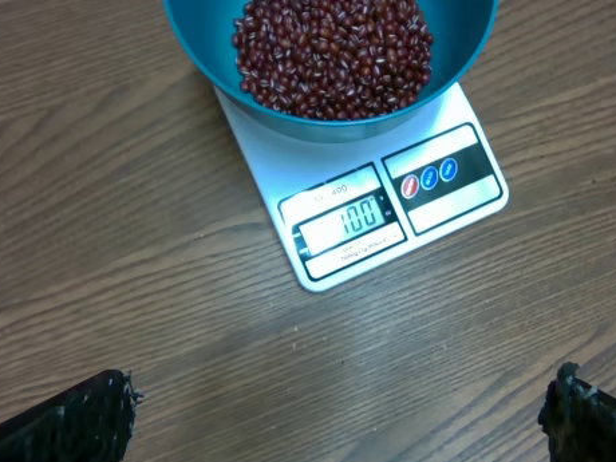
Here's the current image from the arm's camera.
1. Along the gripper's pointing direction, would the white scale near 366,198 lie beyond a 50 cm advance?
no
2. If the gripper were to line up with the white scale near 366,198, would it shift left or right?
right
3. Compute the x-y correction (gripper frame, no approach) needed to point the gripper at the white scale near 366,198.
1.3 cm right; 2.6 cm down
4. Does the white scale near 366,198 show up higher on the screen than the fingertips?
yes
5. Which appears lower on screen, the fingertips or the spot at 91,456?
the spot at 91,456
